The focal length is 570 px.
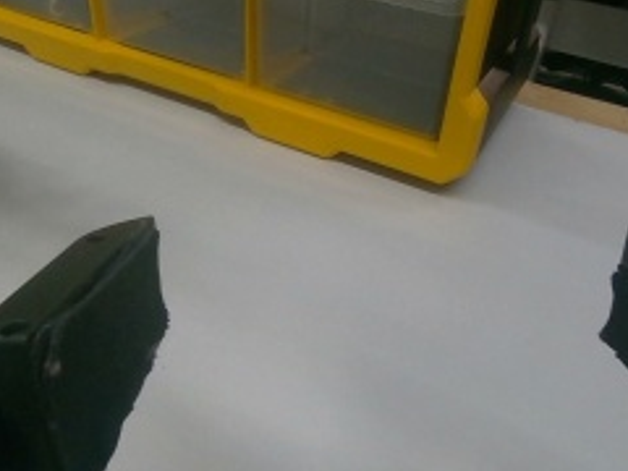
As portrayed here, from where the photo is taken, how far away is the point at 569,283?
0.249m

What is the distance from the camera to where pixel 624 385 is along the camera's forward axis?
207mm

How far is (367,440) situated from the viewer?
186mm

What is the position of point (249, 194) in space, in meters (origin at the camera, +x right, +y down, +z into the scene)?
(-0.032, -0.021, 0.290)

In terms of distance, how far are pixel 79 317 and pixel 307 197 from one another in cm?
22.3

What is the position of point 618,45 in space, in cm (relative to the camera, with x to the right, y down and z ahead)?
(88.1, -54.9, 159.6)

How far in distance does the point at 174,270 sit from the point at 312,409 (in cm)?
8.8

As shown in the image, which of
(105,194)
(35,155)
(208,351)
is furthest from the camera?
(35,155)

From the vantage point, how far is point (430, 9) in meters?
0.245

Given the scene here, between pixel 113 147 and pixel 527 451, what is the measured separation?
0.254 metres

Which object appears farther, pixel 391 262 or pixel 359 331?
pixel 391 262

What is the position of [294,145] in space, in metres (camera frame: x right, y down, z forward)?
(-0.011, -0.052, 0.325)

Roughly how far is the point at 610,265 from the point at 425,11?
0.144 meters

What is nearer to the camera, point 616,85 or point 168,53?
point 168,53

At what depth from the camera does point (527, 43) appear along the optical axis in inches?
12.99

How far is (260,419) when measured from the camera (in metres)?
0.190

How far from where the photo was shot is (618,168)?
1.079ft

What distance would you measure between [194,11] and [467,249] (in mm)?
205

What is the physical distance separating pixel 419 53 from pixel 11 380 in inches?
9.65

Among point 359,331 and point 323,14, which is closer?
point 359,331

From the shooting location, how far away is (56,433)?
6.7 centimetres

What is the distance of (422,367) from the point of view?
210mm

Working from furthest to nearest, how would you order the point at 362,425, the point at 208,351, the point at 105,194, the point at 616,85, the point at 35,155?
the point at 616,85, the point at 35,155, the point at 105,194, the point at 208,351, the point at 362,425
